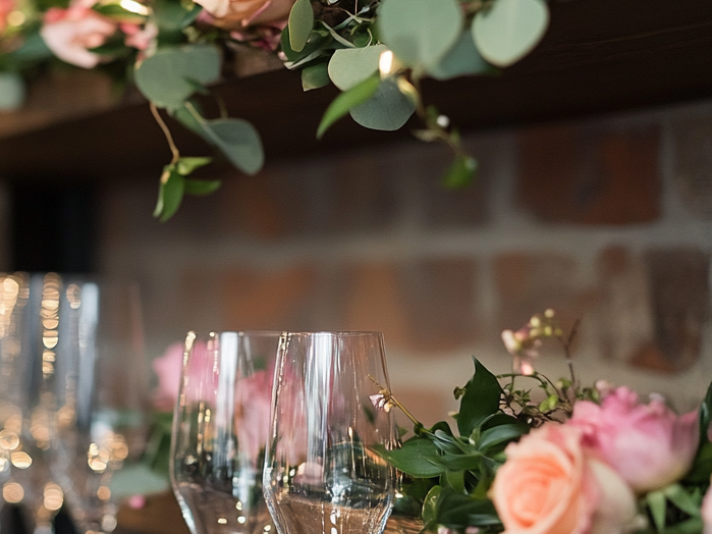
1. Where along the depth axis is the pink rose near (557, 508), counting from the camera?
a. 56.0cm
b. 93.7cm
b
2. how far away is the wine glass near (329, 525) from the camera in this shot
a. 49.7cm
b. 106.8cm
b
